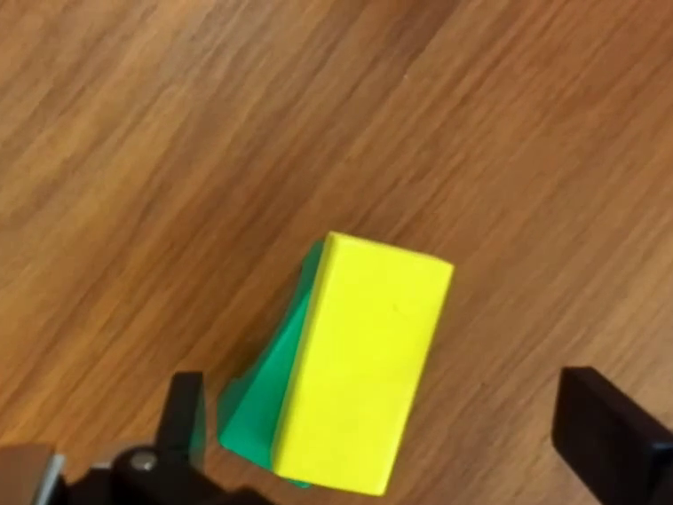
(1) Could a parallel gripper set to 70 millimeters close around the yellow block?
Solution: Yes.
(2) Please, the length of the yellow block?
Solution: ~62 millimeters.
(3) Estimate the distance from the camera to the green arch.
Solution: ~175 millimeters.
